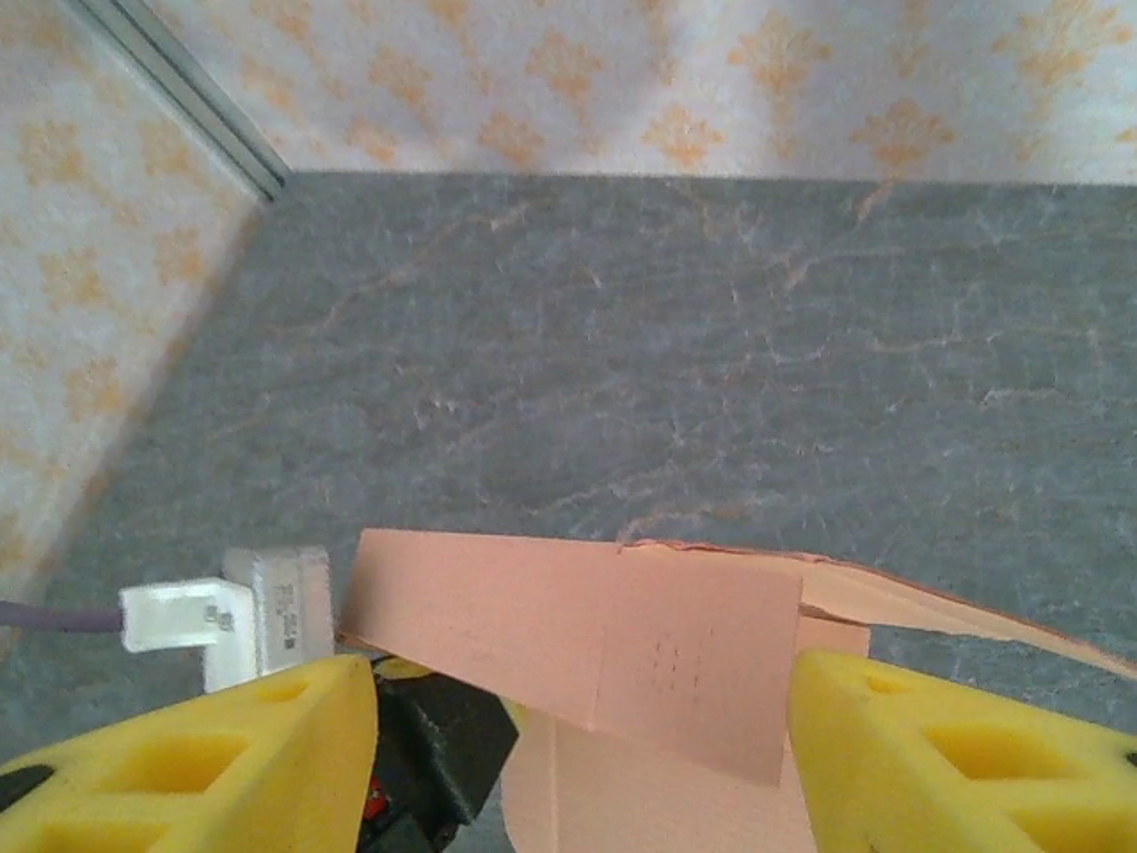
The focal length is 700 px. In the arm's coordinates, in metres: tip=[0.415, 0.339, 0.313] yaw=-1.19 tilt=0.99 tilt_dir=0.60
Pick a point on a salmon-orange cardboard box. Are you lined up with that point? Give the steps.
Salmon-orange cardboard box: pixel (645, 656)
Where the gripper would land if lowered straight down: (657, 717)
Error right in the image ≈ -0.002 m
Error up in the image ≈ 0.012 m
Image right, in the arm's axes = (cos(yaw), sin(yaw)) = (cos(-1.19), sin(-1.19)) = (0.372, -0.928)
Image up, in the arm's axes = (-sin(yaw), cos(yaw)) = (0.928, 0.372)
Move = error right · image right + error up · image up = -0.002 · (0.372, -0.928) + 0.012 · (0.928, 0.372) = (0.010, 0.006) m
Goal = tip + move = (0.415, 0.339) + (0.010, 0.006) = (0.425, 0.345) m
Distance to move = √(0.010² + 0.006²) = 0.012 m
Lined up (within 0.02 m)? 0.012 < 0.02, so yes
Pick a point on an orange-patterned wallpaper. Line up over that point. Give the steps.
Orange-patterned wallpaper: pixel (882, 89)
Where the gripper would land if lowered straight down: (657, 717)
Error right in the image ≈ 0.121 m
Error up in the image ≈ 0.356 m
Image right, in the arm's axes = (cos(yaw), sin(yaw)) = (cos(-1.19), sin(-1.19)) = (0.372, -0.928)
Image up, in the arm's axes = (-sin(yaw), cos(yaw)) = (0.928, 0.372)
Move = error right · image right + error up · image up = 0.121 · (0.372, -0.928) + 0.356 · (0.928, 0.372) = (0.375, 0.020) m
Goal = tip + move = (0.415, 0.339) + (0.375, 0.020) = (0.790, 0.359) m
Distance to move = √(0.375² + 0.020²) = 0.376 m
Lined up before the move (within 0.02 m)? 0.376 ≥ 0.02, so no
